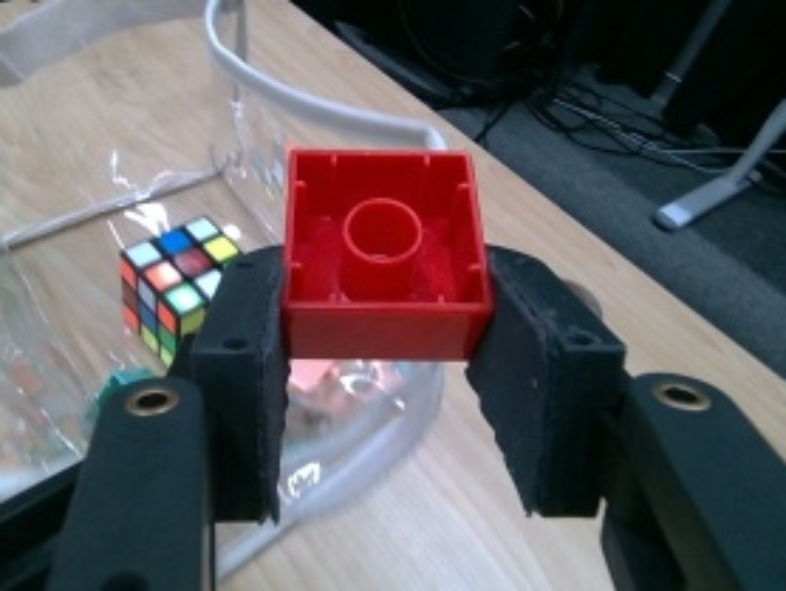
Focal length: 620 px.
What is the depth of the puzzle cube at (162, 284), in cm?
35.3
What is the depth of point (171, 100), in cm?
52.5
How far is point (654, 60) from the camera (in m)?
2.06
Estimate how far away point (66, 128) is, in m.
0.48
